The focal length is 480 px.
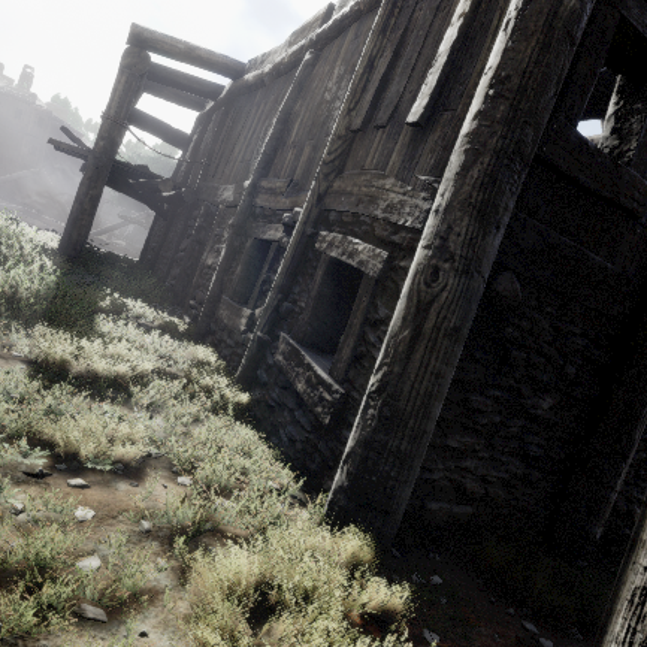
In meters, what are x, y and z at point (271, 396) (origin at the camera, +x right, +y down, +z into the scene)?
(-0.52, 0.75, 4.83)

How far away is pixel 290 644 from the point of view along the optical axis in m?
2.03

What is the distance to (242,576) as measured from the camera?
219 cm

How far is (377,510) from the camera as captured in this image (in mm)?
3099

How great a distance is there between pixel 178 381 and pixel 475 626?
3546 millimetres

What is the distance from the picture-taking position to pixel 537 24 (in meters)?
3.19

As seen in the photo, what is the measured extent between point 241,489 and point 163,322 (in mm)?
4973

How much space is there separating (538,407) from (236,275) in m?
4.48

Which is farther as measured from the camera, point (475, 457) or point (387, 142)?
point (387, 142)

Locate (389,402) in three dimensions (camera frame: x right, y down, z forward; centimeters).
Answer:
(45, 54, 318)

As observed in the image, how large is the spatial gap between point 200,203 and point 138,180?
307 centimetres

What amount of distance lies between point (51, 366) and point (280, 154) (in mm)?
4465

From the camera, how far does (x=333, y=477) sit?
3.50m

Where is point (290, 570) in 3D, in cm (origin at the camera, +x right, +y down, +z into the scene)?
(-17, 126, 234)

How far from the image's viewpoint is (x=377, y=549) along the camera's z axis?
9.31 ft

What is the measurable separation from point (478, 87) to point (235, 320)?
397 cm

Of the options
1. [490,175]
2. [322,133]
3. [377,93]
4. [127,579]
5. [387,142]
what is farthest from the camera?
[322,133]

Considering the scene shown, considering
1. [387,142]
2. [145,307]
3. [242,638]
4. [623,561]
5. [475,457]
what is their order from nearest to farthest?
[623,561]
[242,638]
[475,457]
[387,142]
[145,307]

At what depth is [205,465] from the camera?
330cm

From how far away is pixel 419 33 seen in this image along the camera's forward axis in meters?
4.71

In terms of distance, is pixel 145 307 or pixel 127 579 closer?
pixel 127 579

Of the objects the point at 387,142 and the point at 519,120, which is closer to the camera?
the point at 519,120

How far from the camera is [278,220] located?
6532 mm
